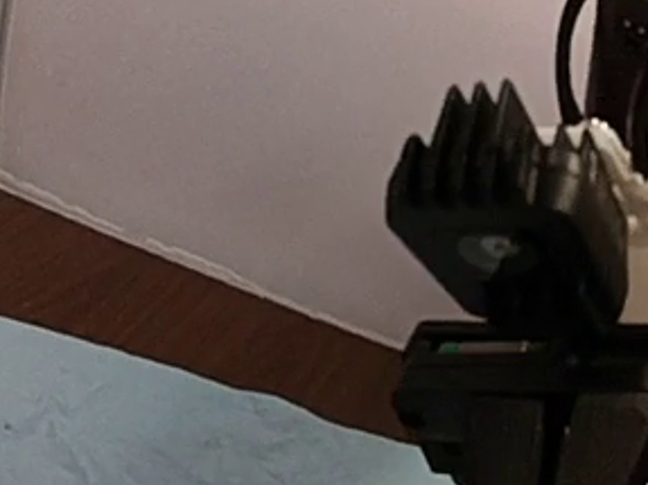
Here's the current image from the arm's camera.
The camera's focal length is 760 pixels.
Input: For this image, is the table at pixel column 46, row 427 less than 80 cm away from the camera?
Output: yes
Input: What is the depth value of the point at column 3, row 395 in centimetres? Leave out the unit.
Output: 51.1
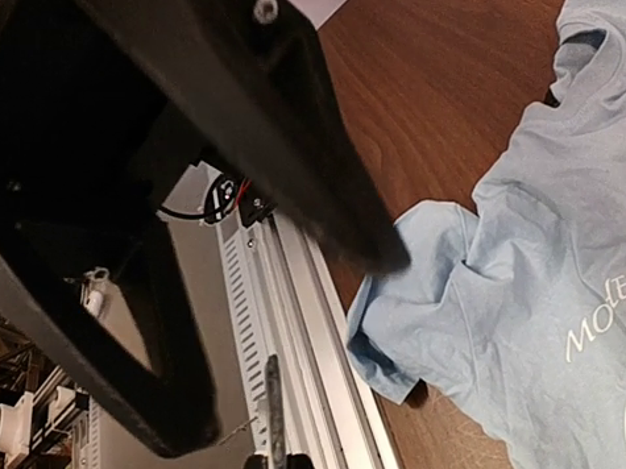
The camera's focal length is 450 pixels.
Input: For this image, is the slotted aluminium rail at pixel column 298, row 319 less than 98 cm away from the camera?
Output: yes
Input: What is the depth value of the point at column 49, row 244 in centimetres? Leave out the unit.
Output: 9.6
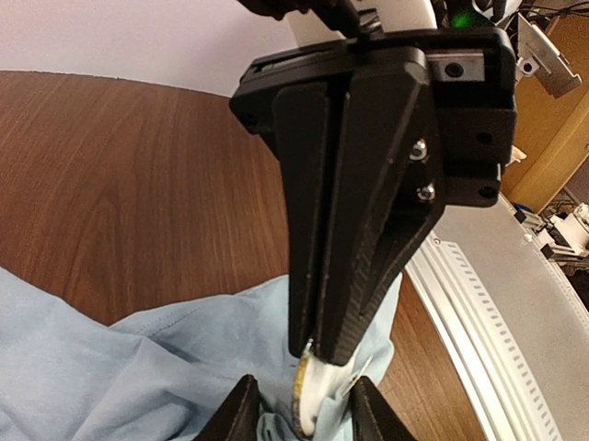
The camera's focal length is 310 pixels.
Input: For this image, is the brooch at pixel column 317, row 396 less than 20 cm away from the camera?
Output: yes
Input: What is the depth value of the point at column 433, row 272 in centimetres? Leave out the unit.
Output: 32.2
